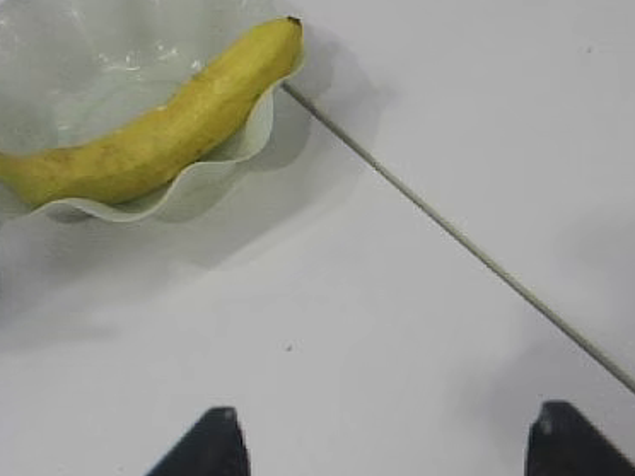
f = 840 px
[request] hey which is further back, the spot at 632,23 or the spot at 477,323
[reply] the spot at 632,23
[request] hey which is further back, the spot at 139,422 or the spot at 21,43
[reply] the spot at 21,43
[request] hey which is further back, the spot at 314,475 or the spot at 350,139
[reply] the spot at 350,139
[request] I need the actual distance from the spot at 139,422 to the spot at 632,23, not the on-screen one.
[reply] 0.408 m
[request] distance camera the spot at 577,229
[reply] 0.471 m
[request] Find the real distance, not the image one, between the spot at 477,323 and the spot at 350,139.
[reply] 0.159 m
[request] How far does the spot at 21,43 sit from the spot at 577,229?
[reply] 0.375 m
